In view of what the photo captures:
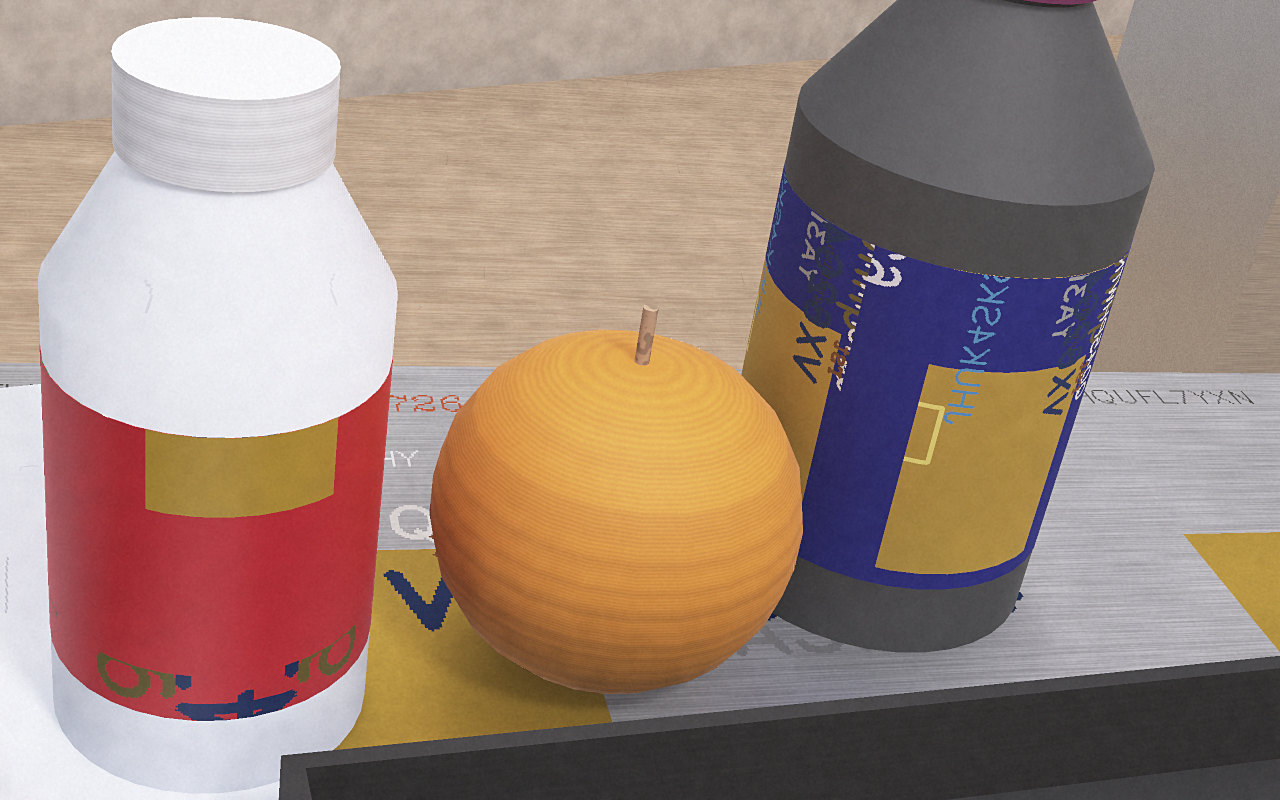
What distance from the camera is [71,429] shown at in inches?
9.48

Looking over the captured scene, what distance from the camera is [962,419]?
0.978 feet

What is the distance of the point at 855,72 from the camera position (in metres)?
0.292

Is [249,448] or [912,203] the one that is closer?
[249,448]

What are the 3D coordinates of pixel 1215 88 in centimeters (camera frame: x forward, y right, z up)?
(156.8, 52.2, 28.2)

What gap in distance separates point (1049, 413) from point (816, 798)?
81 mm

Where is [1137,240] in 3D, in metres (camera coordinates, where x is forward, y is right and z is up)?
(1.692, 0.487, 0.156)

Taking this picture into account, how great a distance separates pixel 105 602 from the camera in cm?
25.2

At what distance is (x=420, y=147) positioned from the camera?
280.1cm

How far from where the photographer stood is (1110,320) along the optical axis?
173.9 cm

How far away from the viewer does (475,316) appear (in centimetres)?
234.3

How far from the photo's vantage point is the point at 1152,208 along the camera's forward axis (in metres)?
1.666

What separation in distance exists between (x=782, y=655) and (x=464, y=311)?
205.6 cm

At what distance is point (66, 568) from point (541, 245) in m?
2.318

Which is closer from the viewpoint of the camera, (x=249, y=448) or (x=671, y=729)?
(x=249, y=448)

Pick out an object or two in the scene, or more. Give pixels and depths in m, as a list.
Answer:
- bottle (214,416): 0.233 m

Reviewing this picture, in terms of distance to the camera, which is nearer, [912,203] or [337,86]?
[337,86]

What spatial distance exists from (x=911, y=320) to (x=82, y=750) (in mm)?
151
